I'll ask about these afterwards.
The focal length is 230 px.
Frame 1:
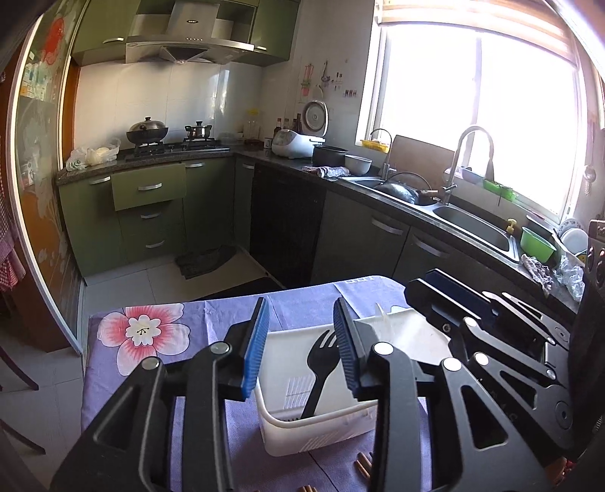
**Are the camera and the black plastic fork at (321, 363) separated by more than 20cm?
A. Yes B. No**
B.

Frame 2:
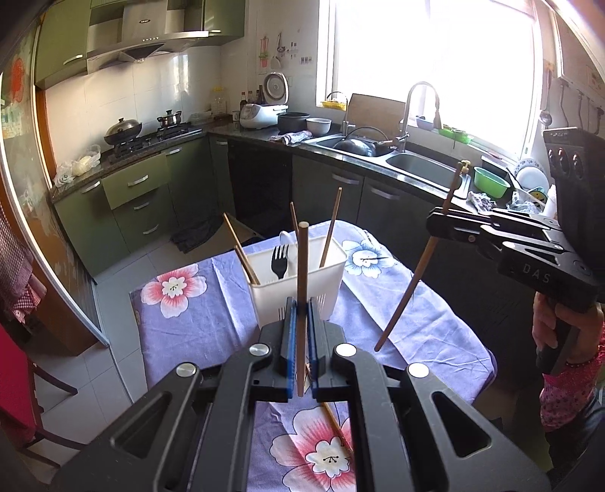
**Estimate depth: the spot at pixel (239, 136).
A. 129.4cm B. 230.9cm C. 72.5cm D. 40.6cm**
A.

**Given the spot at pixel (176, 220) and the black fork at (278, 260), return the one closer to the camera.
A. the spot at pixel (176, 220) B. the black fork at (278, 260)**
B.

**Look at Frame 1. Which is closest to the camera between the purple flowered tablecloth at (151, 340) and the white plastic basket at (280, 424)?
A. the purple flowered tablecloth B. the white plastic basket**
B.

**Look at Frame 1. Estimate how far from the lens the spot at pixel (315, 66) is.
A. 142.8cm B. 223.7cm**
A.

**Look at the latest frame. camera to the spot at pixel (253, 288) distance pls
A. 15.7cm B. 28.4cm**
B.

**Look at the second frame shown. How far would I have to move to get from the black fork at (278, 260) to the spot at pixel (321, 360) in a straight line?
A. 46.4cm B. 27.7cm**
B.

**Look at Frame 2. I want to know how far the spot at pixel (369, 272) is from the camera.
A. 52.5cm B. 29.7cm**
A.

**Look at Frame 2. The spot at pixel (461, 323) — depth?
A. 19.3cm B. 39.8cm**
B.

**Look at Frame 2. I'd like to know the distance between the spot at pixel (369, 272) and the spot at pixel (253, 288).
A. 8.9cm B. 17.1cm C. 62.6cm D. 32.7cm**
D.

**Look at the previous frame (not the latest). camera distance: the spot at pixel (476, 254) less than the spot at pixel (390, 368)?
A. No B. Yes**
A.

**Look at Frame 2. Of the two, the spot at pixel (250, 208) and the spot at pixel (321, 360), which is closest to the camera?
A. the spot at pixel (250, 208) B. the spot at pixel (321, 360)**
B.

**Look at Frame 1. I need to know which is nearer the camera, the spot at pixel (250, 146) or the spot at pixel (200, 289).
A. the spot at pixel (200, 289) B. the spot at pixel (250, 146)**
A.

